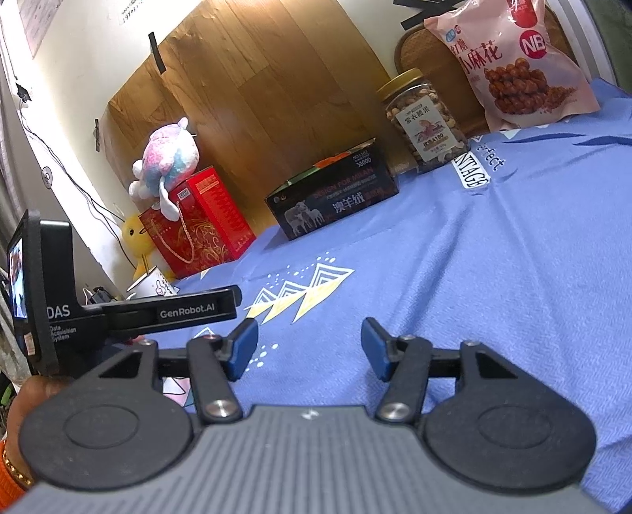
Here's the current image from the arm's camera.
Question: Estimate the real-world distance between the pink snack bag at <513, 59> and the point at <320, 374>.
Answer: Around 455 mm

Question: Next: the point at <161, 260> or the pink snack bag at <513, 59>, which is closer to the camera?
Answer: The pink snack bag at <513, 59>

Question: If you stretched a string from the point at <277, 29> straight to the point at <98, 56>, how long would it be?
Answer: Around 587 mm

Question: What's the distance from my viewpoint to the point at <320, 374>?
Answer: Around 196 mm

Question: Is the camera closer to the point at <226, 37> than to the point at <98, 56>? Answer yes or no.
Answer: Yes

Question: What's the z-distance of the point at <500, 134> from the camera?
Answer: Around 342 mm

